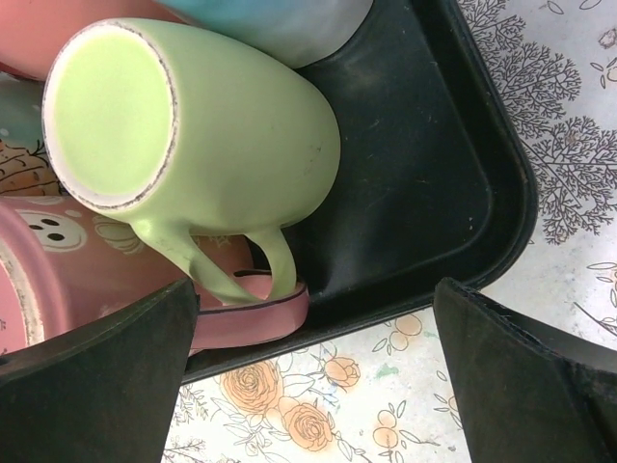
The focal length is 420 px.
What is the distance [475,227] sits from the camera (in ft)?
0.597

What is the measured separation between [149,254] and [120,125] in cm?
5.2

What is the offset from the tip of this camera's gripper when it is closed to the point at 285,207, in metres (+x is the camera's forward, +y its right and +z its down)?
(0.029, -0.012, -0.030)

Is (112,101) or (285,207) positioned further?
(285,207)

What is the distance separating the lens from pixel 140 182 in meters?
0.123

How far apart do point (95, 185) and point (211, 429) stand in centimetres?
18.1

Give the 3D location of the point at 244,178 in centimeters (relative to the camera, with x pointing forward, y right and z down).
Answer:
(14.3, -2.2, -1.8)

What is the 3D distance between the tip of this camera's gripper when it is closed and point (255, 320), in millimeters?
29

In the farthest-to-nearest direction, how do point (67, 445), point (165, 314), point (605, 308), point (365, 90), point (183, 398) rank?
point (183, 398), point (365, 90), point (605, 308), point (165, 314), point (67, 445)

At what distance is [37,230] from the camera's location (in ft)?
0.429

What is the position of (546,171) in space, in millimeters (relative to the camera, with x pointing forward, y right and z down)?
(171, 99, -25)

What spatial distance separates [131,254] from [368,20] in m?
0.146

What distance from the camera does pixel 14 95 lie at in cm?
18.4

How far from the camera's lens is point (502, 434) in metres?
0.093

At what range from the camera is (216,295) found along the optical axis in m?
0.157

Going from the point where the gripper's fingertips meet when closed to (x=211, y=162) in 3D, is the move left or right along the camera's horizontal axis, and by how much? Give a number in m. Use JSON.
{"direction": "left", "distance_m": 0.032}

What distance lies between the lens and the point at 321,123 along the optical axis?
18.4 cm

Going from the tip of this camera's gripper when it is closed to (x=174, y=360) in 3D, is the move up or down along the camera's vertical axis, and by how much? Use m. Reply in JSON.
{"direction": "down", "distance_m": 0.019}

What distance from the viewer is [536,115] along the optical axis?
6.72 inches

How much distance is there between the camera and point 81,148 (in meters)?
0.131

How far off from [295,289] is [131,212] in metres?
0.085

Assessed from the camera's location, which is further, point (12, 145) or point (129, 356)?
point (12, 145)

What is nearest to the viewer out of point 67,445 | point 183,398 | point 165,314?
point 67,445

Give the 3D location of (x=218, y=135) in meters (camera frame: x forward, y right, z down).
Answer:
(0.128, -0.027, -0.029)

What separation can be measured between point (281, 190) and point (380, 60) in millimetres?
82

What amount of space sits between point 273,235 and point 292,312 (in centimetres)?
3.8

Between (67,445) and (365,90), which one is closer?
(67,445)
